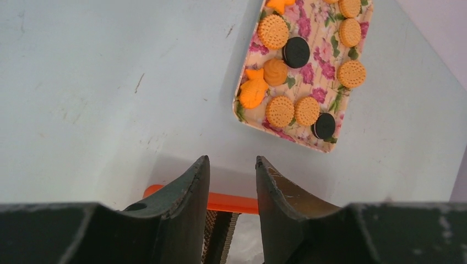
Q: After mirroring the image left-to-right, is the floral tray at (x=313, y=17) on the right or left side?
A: left
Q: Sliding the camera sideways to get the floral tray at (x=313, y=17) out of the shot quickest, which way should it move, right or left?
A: left
